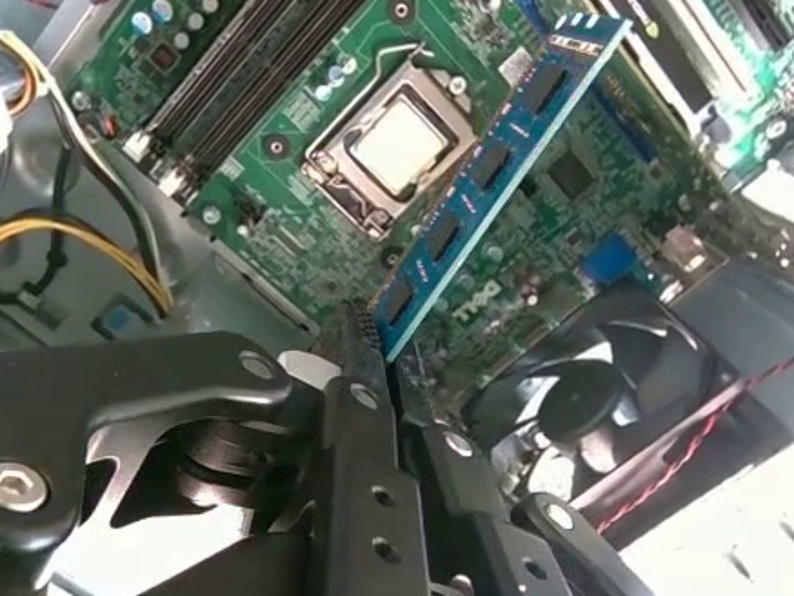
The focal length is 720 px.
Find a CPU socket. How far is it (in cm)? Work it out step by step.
Pixel: (406, 131)
Opposite edges: (335, 204), (446, 89)
Apparent span = √((446 - 335)² + (204 - 89)²) = 160 px
Actual span ≈ 6.7 cm
Distance = focal length × actual span / apparent span = 720 × 6.7 / 160 = 30.1 cm
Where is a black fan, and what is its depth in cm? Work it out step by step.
Pixel: (624, 373)
Opposite edges: (518, 455), (680, 326)
Apparent span = √((680 - 518)² + (455 - 326)²) = 207 px
Actual span ≈ 7.6 cm
Distance = focal length × actual span / apparent span = 720 × 7.6 / 207 = 26.4 cm
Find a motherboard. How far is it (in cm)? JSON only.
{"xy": [307, 106], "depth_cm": 30.7}
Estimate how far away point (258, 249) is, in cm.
34.1
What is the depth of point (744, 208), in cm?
26.7
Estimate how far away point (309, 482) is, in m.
0.11
